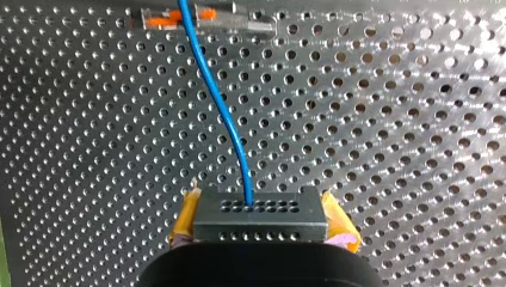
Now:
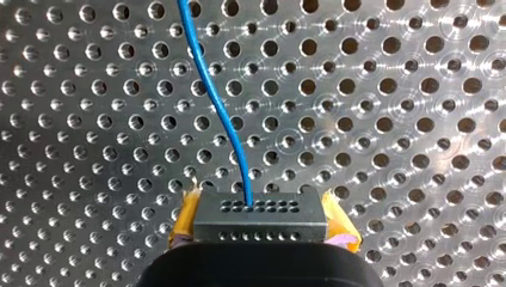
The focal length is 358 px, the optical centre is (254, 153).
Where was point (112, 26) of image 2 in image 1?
[196, 143]
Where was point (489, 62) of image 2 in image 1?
[407, 194]
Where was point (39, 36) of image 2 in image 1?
[154, 141]
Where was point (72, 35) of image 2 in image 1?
[172, 143]
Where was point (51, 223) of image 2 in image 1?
[143, 243]
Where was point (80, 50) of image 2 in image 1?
[176, 152]
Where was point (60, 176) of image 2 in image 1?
[153, 217]
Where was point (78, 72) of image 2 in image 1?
[173, 163]
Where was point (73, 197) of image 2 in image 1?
[159, 230]
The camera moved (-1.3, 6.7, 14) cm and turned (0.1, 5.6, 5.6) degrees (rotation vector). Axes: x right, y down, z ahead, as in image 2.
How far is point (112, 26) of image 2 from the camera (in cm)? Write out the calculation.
In image 1: (196, 143)
Lens distortion: small
Corrected for the turn = (196, 143) rotated by (-0.1, -5.6, -5.6) degrees = (159, 151)
Parallax in y = 151 - 26 = 125 px
Pixels from centre = 151 - 153 = -2 px
Depth = (focal length * move down - pixels from centre * move ahead) / parallax = (358 * 6.7 - (-2) * 14) / 125 = (2398.6 - (-28)) / 125 = 2426.6 / 125 = 19.4 cm
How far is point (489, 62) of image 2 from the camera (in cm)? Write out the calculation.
In image 1: (407, 194)
Lens distortion: small
Corrected for the turn = (407, 194) rotated by (-0.1, -5.6, -5.6) degrees = (370, 180)
Parallax in x = 370 - 489 = -119 px
Pixels from centre = 370 - 254 = 116 px
Depth = (focal length * move right - pixels from centre * move ahead) / parallax = (358 * (-1.3) - 116 * 14) / (-119) = (-465.4 - 1624) / (-119) = -2089.4 / (-119) = 17.6 cm
